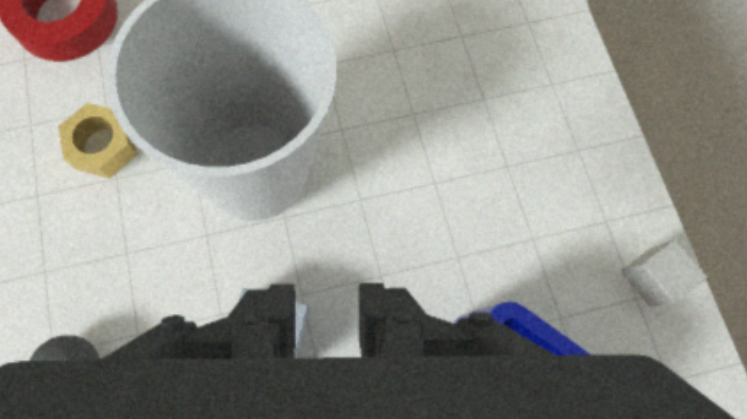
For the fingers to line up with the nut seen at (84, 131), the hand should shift 0.126 m to the left.
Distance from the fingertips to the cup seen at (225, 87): 0.156 m.
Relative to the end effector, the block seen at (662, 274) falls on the right.
